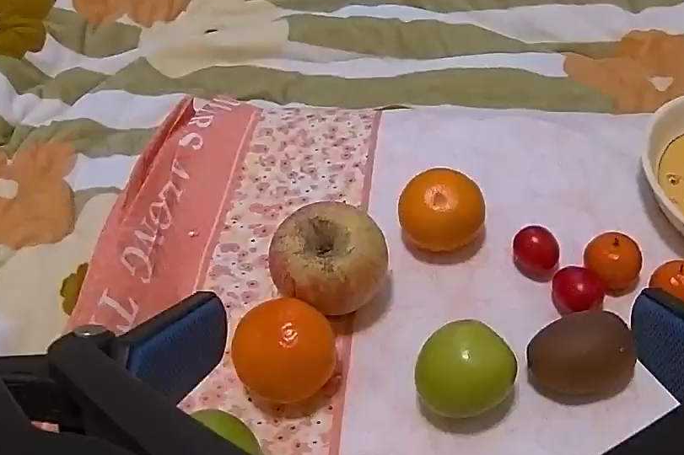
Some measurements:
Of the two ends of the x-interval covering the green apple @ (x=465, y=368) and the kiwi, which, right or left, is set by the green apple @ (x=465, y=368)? left
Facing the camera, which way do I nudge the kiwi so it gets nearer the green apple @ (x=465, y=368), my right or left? right
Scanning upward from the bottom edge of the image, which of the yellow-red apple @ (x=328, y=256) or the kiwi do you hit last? the yellow-red apple
